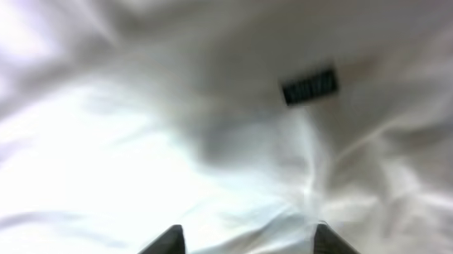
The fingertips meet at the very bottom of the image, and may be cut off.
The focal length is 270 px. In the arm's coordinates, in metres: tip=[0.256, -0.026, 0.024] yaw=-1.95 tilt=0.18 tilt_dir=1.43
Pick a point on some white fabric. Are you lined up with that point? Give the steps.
White fabric: pixel (146, 136)
Going straight down, the gripper lands at: (262, 186)
Error right in the image ≈ -0.055 m
Error up in the image ≈ 0.022 m
Image right, in the arm's axes = (cos(yaw), sin(yaw)) = (cos(-1.95), sin(-1.95)) = (-0.370, -0.929)
Image up, in the arm's axes = (-sin(yaw), cos(yaw)) = (0.929, -0.370)
Move = error right × image right + error up × image up = -0.055 × (-0.370, -0.929) + 0.022 × (0.929, -0.370) = (0.041, 0.043) m
New position = tip + move = (0.256, -0.026) + (0.041, 0.043) = (0.297, 0.017) m
Distance to move = √(0.041² + 0.043²) = 0.059 m
Lined up (within 0.02 m)? 0.059 ≥ 0.02, so no
